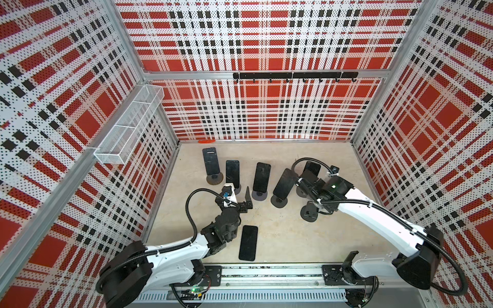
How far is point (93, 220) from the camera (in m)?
0.65
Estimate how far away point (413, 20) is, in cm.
75.7
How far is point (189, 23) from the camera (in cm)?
76.2
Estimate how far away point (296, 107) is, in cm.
110.7
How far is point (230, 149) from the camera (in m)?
1.21
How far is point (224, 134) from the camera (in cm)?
126.5
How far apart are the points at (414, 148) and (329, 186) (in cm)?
55.9
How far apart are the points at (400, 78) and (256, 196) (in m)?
0.89
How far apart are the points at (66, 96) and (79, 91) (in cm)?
5.2
